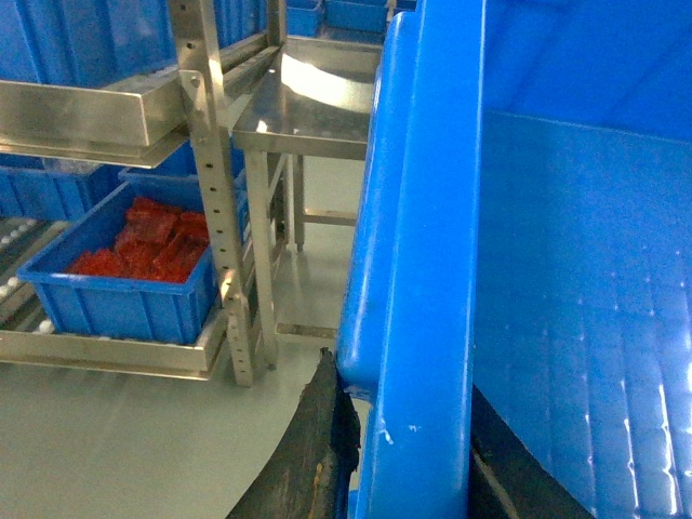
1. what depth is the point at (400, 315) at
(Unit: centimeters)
7.3
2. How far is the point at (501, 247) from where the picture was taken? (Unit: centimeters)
26.3
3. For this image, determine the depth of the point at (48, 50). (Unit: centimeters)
54.7
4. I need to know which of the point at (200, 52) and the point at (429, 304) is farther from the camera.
point at (200, 52)
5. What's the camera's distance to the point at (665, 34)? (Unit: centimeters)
24.9
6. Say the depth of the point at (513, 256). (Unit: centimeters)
26.0
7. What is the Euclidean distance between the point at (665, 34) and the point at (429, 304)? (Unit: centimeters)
27.8
